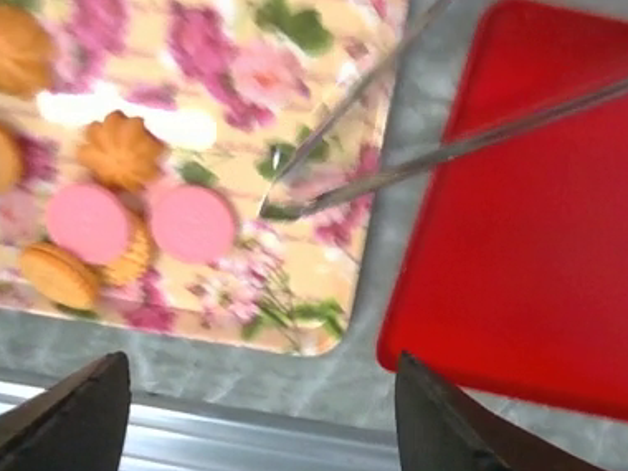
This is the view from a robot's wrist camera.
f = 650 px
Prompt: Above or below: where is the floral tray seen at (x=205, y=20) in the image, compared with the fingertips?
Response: Above.

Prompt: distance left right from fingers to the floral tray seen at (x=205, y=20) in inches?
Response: 1.2 in left.

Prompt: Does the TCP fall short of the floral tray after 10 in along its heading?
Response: No.

